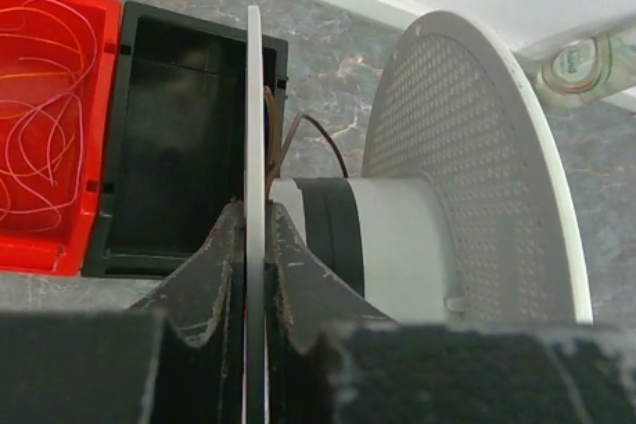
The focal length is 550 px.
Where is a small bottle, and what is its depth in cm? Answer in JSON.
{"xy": [597, 65], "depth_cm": 55.2}
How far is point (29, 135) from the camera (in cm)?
38.4
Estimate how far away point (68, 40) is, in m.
0.378
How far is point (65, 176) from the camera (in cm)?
38.5
